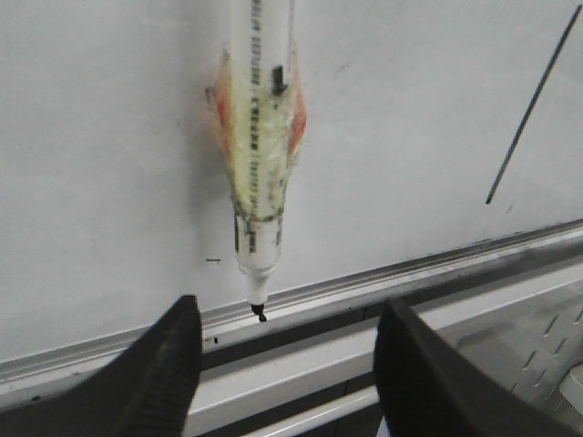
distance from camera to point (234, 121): 12 centimeters
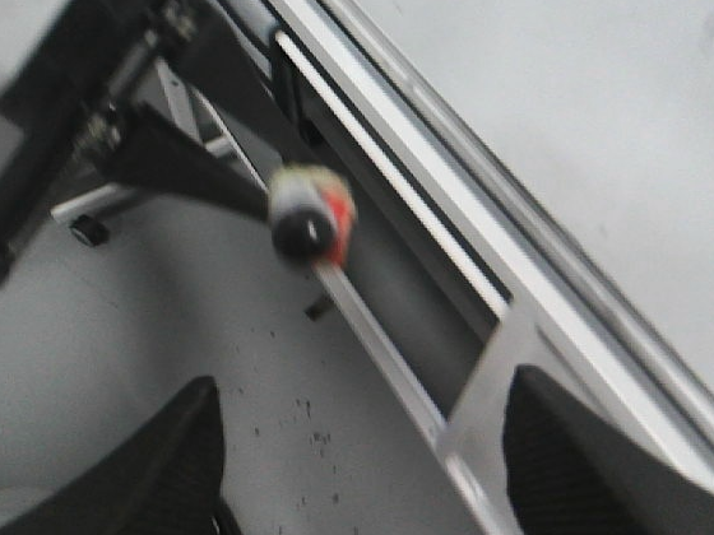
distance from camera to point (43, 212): 20 centimeters
